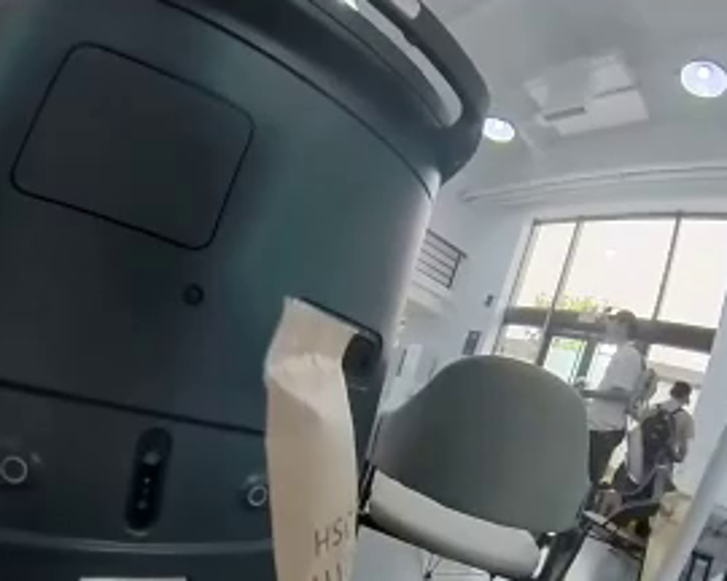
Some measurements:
Query: Locate a large dark machine and estimate the distance from the camera (millimetres).
Result: (68, 291), 269 millimetres
Query: Which has the larger depth value, the surface at (133, 281) or the surface at (345, 170)?
Result: the surface at (345, 170)
Query: Point to a grey chair.
Result: (486, 455)
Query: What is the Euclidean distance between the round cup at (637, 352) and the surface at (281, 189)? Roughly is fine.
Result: not visible
Query: For this image, determine the depth of the surface at (292, 420). Roughly is fine.
Result: roughly 95 millimetres
